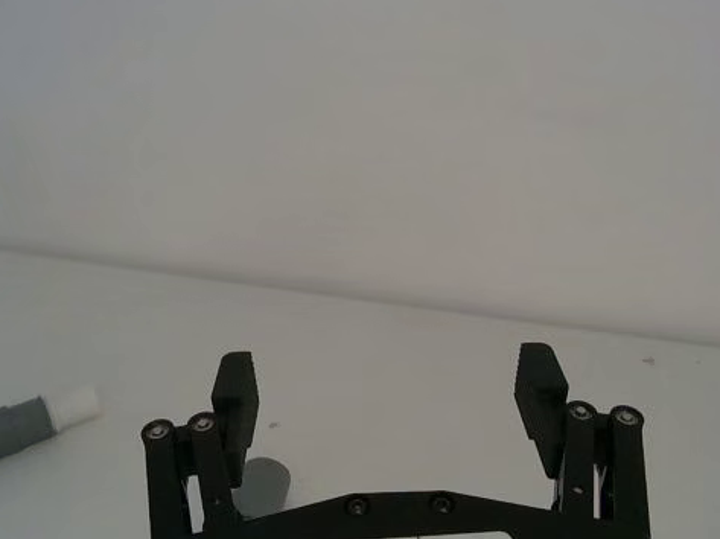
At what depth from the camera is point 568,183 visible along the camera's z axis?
16.41 inches

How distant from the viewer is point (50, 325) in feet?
1.39

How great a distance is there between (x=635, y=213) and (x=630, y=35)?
117 mm

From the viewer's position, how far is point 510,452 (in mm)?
340

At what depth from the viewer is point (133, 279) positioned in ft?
1.59

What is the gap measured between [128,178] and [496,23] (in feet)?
1.01

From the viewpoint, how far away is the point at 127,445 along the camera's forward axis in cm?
33.1

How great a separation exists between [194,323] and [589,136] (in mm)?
302

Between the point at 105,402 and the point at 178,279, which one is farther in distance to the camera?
the point at 178,279

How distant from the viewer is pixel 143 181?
0.49 meters

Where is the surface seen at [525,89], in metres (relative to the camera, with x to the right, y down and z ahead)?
(0.108, -0.117, 0.395)

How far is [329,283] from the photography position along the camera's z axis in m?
0.50

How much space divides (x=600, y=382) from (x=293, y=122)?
0.933 feet

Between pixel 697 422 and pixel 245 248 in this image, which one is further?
pixel 245 248

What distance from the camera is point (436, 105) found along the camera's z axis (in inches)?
16.33

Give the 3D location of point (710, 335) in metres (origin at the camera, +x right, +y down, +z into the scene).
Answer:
(0.267, 0.050, 0.448)

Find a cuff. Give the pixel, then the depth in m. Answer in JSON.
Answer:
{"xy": [12, 428], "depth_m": 0.317}

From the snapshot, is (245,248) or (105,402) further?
(245,248)
